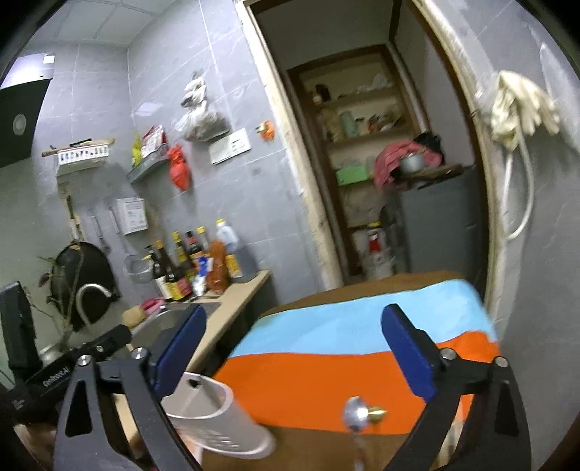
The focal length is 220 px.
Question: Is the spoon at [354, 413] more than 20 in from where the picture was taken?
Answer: No

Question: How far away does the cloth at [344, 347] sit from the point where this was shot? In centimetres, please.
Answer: 36.9 cm, roughly.

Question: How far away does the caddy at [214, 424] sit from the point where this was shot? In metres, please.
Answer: I'd say 0.176 m.

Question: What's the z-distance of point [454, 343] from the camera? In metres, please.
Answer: The camera is 0.271 m from point [454, 343].

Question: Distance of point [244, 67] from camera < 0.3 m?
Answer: No

